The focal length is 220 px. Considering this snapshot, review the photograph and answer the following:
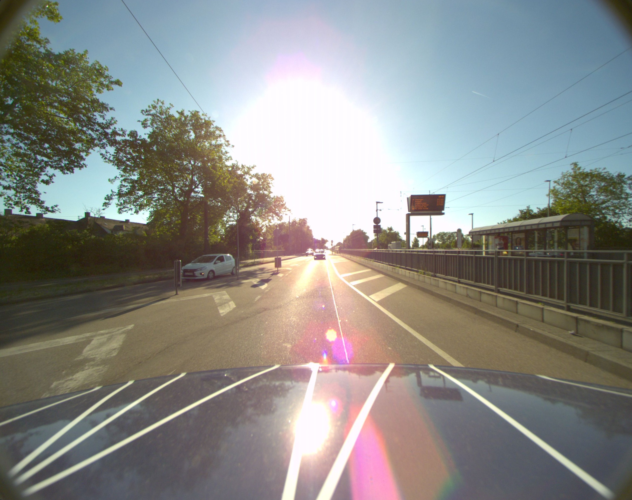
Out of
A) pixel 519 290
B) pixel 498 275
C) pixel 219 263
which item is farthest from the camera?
pixel 219 263

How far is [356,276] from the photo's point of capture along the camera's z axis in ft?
42.2

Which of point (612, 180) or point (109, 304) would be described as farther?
point (612, 180)

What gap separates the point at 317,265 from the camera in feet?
74.0

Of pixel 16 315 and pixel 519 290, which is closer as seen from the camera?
pixel 519 290

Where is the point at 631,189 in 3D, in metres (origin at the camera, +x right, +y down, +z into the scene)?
(33.76, -6.77, 23.82)

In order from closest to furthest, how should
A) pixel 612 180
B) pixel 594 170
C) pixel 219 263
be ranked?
pixel 219 263 < pixel 612 180 < pixel 594 170

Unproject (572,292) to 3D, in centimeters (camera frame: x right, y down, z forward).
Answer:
(389, 61, 338)

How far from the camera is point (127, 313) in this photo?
6.53m

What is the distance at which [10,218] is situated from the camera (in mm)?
12535

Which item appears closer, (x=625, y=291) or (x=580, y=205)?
(x=625, y=291)

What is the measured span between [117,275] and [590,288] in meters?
21.3

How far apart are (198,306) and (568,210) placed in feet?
127

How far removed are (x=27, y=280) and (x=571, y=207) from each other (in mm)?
47845

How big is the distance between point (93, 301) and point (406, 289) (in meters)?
11.8

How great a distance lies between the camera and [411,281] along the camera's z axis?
952 cm

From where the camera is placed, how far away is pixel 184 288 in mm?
10556

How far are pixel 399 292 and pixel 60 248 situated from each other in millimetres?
19203

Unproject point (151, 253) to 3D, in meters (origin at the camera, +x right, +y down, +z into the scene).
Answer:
(-13.96, 0.09, 18.66)

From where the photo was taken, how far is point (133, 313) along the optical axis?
256 inches

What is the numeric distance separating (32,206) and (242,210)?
21946 millimetres

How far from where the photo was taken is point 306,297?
25.5 feet

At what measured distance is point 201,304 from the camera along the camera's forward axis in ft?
24.1
